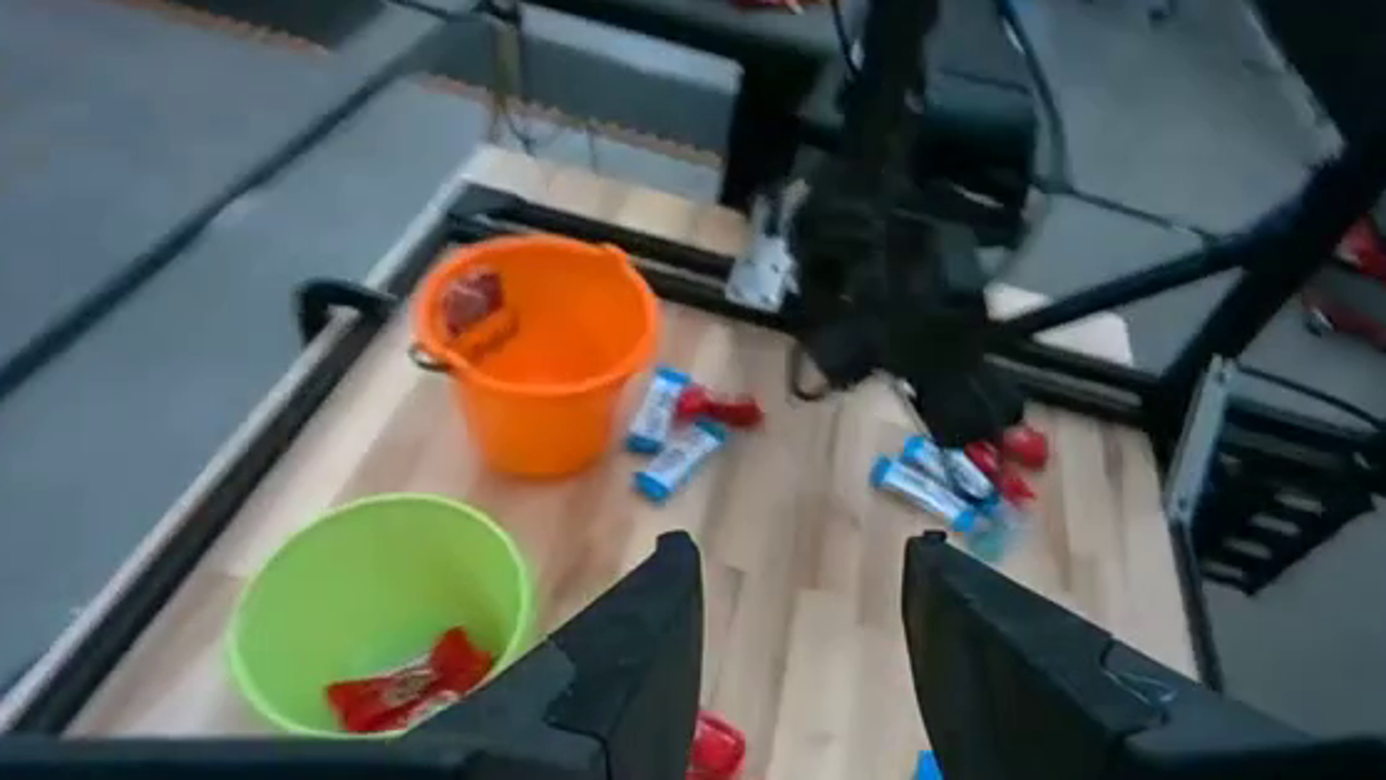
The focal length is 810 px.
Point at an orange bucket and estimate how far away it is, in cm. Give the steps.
Location: (540, 361)
Edges: (536, 237), (536, 475)
Apparent size = 475 − 237 = 238 px
True size ≈ 18.3 cm
Depth = focal length × true size ÷ apparent size = 810 × 18.3 ÷ 238 = 62.3 cm
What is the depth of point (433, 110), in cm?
250.4
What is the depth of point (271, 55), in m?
2.566
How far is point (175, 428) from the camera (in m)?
1.572
